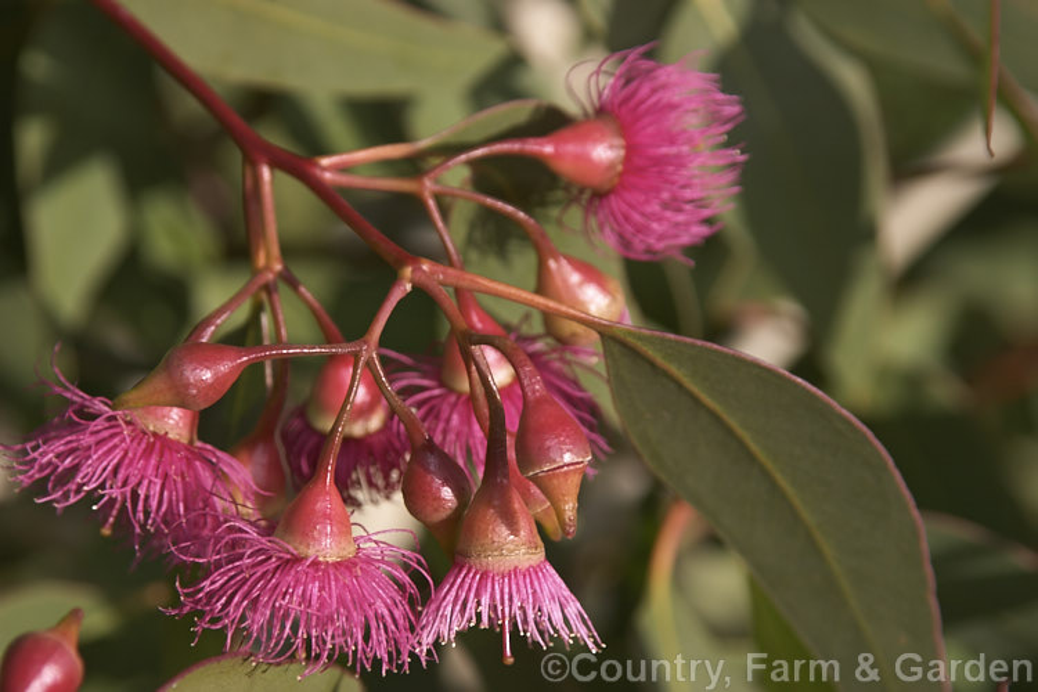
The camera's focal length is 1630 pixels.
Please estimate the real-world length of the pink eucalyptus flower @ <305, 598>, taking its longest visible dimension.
1.2 inches, roughly.
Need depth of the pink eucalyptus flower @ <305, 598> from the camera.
Close to 8.0 inches.
